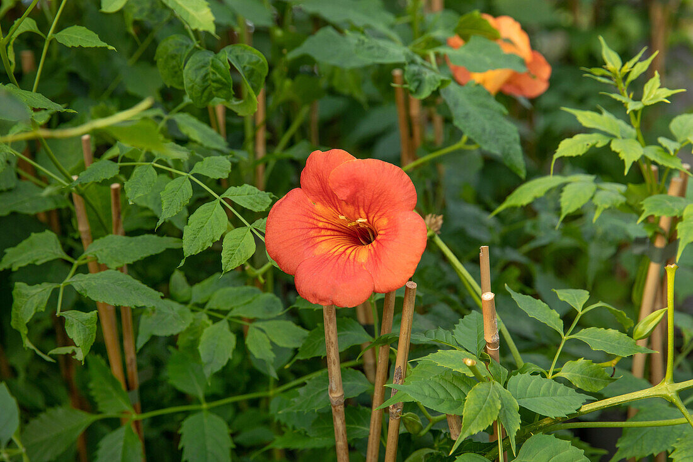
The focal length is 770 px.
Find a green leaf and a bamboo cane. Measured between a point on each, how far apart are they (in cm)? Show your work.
Green leaf: pixel (129, 248), depth ~ 36.7 cm
Bamboo cane: pixel (127, 316), depth ~ 40.6 cm
Gap in the image plane ~ 3.8 cm
Depth gap = 40.6 - 36.7 = 3.9 cm
Total distance = sqrt(gap in the image plane**2 + depth gap**2) = sqrt(3.8**2 + 3.9**2) = 5.4 cm
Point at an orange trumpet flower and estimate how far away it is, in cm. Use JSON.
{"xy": [346, 229], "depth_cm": 33.1}
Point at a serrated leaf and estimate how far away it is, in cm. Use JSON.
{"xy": [485, 123], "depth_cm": 41.9}
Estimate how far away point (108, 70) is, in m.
0.496
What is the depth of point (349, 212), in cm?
32.1
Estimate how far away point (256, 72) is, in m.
0.364
